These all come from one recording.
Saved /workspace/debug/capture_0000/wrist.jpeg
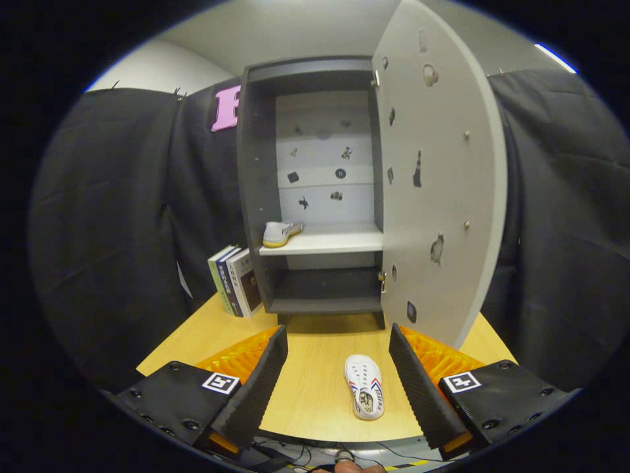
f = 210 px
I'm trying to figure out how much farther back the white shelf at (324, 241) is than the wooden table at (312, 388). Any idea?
approx. 7.5 inches

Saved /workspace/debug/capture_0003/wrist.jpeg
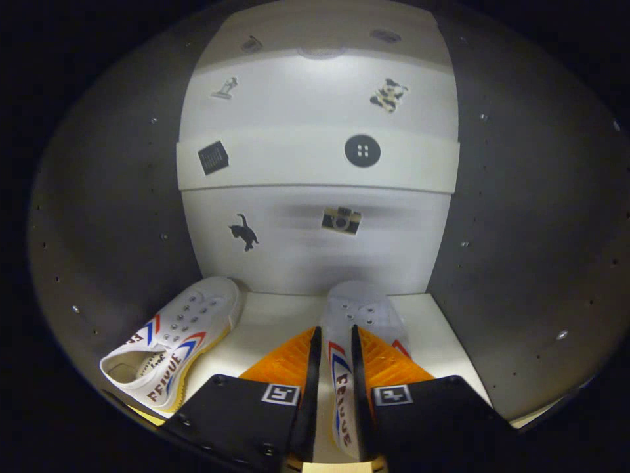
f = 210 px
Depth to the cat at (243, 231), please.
approx. 9.9 inches

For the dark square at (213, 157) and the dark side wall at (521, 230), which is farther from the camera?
the dark square

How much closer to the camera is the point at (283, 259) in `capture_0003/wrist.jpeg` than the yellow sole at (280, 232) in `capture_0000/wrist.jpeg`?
12.1 inches

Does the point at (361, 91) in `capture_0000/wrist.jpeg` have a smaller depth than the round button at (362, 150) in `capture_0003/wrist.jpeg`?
no

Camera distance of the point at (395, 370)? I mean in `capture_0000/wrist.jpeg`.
approx. 15.6 inches

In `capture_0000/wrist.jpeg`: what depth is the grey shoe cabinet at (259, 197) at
approx. 22.7 inches

